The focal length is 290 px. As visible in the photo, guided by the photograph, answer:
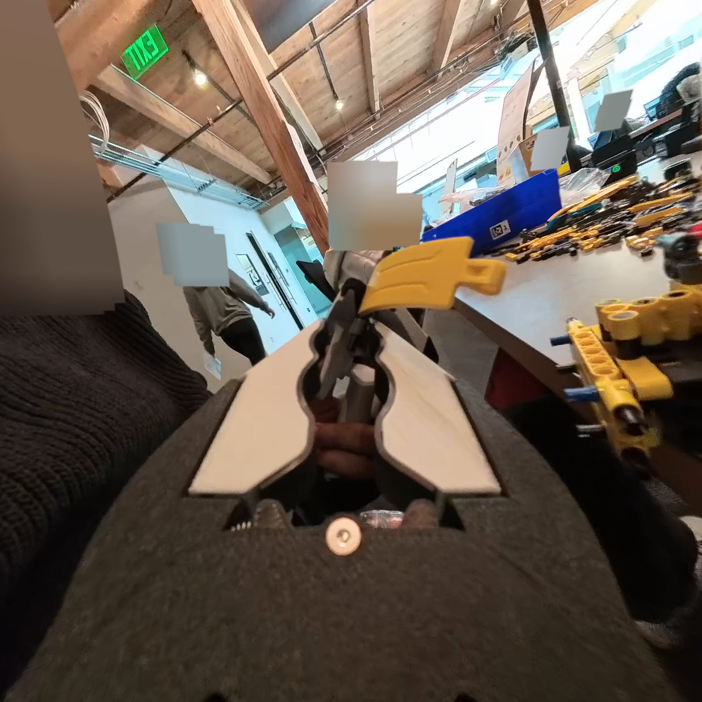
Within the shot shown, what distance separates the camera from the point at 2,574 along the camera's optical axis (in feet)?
0.419

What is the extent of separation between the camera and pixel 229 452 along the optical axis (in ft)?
0.234

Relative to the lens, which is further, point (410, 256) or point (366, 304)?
point (366, 304)

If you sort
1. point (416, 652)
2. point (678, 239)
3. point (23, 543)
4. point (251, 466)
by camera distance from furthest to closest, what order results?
point (23, 543) > point (678, 239) > point (251, 466) > point (416, 652)

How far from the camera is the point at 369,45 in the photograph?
376.5 cm

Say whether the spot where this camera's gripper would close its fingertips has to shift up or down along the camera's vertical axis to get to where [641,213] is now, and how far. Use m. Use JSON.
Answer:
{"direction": "up", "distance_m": 0.156}

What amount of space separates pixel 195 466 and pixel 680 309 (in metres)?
0.152

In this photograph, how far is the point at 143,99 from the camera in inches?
109.82

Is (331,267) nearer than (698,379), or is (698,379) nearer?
(698,379)

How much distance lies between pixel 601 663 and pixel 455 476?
0.032 meters

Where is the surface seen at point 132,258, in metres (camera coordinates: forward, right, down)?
(3.496, -2.593, -1.100)

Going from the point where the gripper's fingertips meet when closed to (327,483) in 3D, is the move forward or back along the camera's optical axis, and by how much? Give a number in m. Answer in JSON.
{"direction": "forward", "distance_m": 0.058}

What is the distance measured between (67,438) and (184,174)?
15.177ft

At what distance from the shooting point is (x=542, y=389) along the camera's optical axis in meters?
0.938

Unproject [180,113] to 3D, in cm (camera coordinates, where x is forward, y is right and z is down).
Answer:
(331.2, -192.2, -267.1)

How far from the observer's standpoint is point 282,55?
3.377 m

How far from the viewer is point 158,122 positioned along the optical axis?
301.4 cm

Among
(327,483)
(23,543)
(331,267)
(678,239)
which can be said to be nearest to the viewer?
(678,239)

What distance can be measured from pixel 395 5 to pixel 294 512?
552.9 centimetres

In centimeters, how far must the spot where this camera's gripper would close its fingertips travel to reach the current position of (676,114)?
300.4

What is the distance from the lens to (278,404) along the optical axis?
0.279ft

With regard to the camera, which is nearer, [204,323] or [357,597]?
[357,597]

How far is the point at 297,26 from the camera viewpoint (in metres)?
2.052

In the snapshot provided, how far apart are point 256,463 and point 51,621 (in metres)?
0.177

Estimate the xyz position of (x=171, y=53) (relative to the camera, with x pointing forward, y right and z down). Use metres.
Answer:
(2.746, -1.676, -2.777)

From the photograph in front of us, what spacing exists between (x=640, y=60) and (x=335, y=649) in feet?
23.457

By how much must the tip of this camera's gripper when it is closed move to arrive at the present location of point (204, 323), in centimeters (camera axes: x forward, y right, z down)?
(181.6, -98.1, -16.8)
